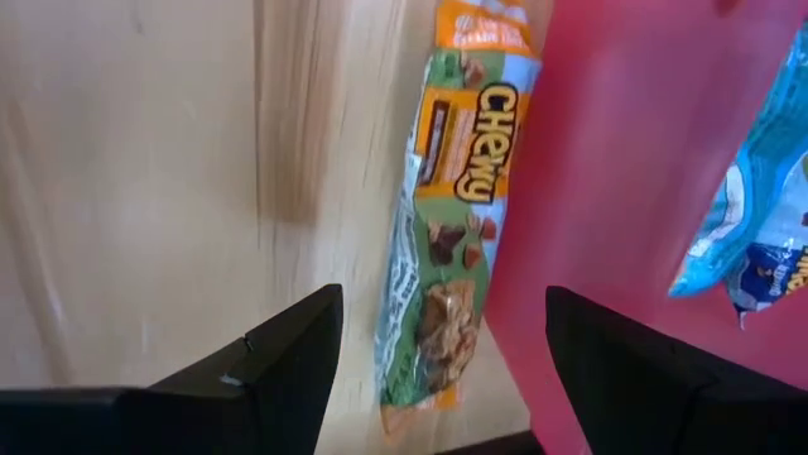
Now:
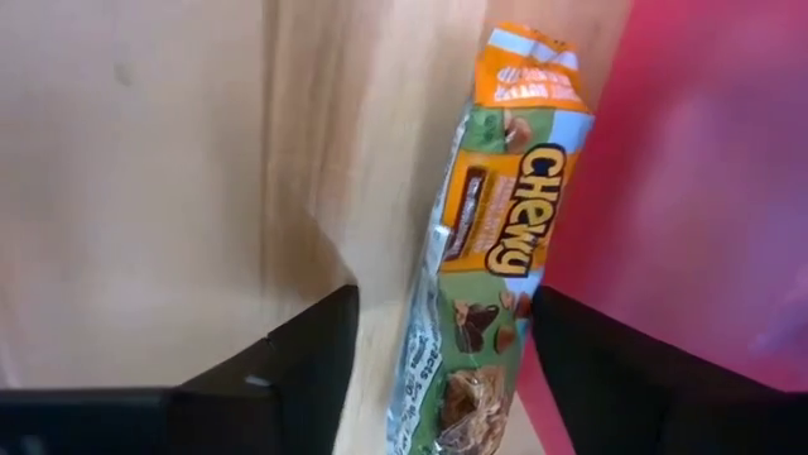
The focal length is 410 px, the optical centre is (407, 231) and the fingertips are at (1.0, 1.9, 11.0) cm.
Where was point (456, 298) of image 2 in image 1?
[429, 218]
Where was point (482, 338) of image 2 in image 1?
[452, 253]
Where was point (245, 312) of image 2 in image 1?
[247, 239]
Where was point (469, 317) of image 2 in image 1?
[440, 235]
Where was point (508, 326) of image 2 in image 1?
[474, 245]
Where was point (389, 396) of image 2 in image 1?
[376, 322]
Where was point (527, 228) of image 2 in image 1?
[489, 159]
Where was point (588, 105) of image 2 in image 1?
[533, 53]
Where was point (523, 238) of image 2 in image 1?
[486, 168]
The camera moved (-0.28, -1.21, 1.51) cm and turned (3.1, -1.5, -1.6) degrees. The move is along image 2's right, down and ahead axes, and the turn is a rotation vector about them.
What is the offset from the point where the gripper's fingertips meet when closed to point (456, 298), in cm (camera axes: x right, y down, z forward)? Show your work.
In image 1: (429, 218)
Lens distortion: small
With the camera's turn undone = (429, 218) rotated by (-3.1, 1.5, 1.6) degrees = (440, 241)
Shift in y = 241 − 298 = -57 px
Pixels from centre = 241 − 231 = 10 px
Depth = (focal length × move down − pixels from centre × move ahead) ÷ shift = (410 × (-1.21) − 10 × 1.51) ÷ (-57) = (-496.1 − 15.1) ÷ (-57) = -511.2 ÷ (-57) = 9.0 cm
Right of the camera = (x − centre x) × depth ÷ focal length = (456 − 407) × 9.0 ÷ 410 = 1.1 cm
Down from the camera = (y − centre y) × depth ÷ focal length = (298 − 231) × 9.0 ÷ 410 = 1.5 cm
Offset = (right, down, depth) − fingertips = (1.1, 1.5, 9.0) − (1.0, 1.9, 11.0) = (0.1, -0.4, -2.0) cm
Between the fingers? maybe
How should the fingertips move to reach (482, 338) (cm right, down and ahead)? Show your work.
In image 1: (452, 253)
Lens distortion: small
With the camera's turn undone = (452, 253) rotated by (-3.1, 1.5, 1.6) degrees = (462, 277)
Shift in y = 277 − 338 = -61 px
Pixels from centre = 277 − 231 = 46 px
Depth = (focal length × move down − pixels from centre × move ahead) ÷ shift = (410 × (-1.21) − 46 × 1.51) ÷ (-61) = (-496.1 − 69.46) ÷ (-61) = -565.56 ÷ (-61) = 9.3 cm
Right of the camera = (x − centre x) × depth ÷ focal length = (482 − 407) × 9.3 ÷ 410 = 1.7 cm
Down from the camera = (y − centre y) × depth ÷ focal length = (338 − 231) × 9.3 ÷ 410 = 2.4 cm
Offset = (right, down, depth) − fingertips = (1.7, 2.4, 9.3) − (1.0, 1.9, 11.0) = (0.7, 0.5, -1.7) cm
Between the fingers? yes
